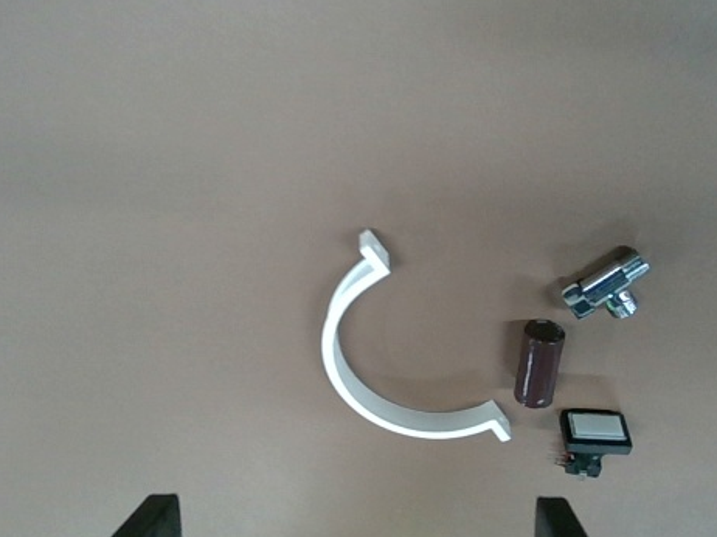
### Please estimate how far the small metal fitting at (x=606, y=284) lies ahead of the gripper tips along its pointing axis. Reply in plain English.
Approx. 9.7 inches.

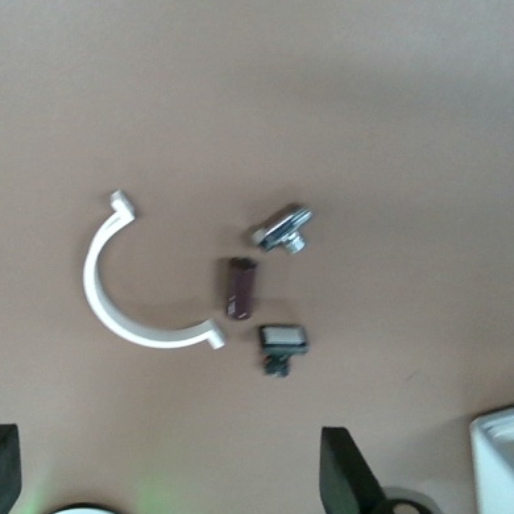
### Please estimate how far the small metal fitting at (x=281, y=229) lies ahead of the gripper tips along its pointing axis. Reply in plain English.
Approx. 13.7 inches.

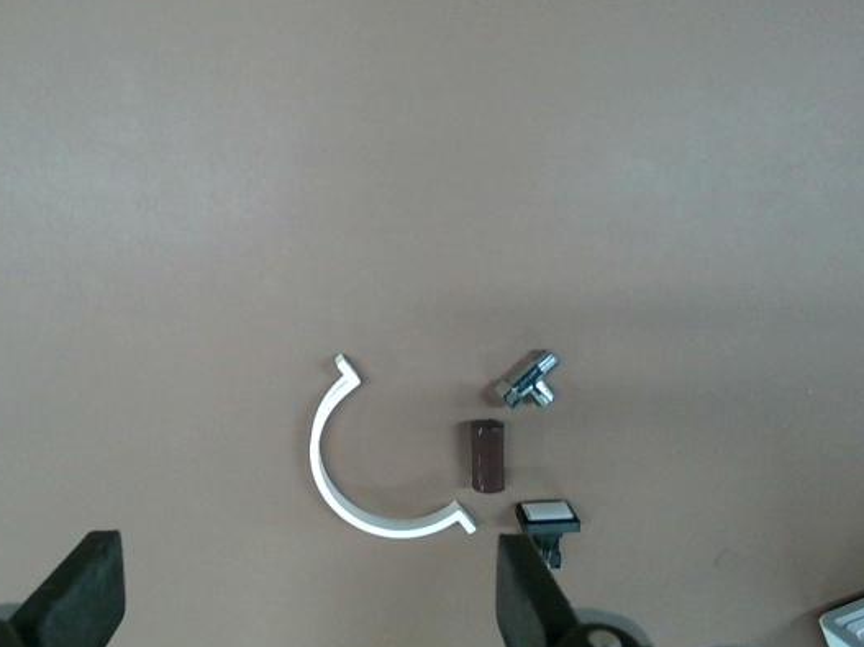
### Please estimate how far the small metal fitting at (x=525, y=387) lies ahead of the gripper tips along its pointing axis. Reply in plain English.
Approx. 15.5 inches.

